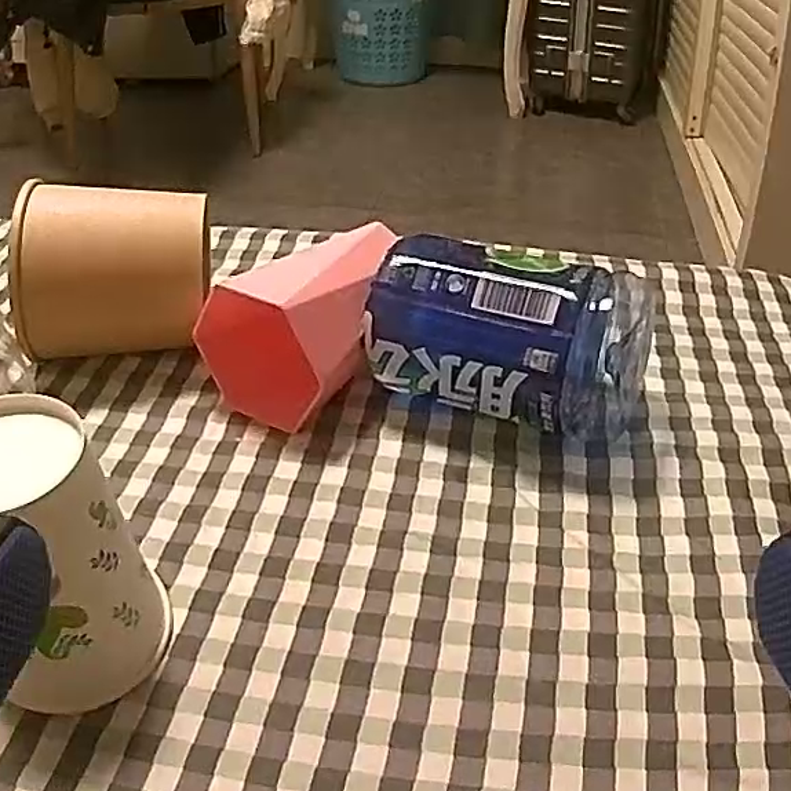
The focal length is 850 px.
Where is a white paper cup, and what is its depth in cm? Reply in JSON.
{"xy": [4, 454], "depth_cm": 21.6}
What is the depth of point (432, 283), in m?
0.337
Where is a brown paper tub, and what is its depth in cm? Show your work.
Position in the image: (104, 268)
Opposite edges: (108, 189), (108, 352)
Size in pixels = 352 - 189 = 163 px
Physical size ≈ 7.3 cm
Distance = focal length · physical size / size in pixels = 850 · 7.3 / 163 = 38.1 cm
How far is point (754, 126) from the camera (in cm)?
141.1
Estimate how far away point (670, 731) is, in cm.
21.9
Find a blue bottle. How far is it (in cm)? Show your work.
Position in the image: (494, 330)
Opposite edges: (368, 299), (645, 366)
Size in pixels = √((645 - 368)² + (366 - 299)²) = 285 px
Physical size ≈ 11.2 cm
Distance = focal length · physical size / size in pixels = 850 · 11.2 / 285 = 33.4 cm
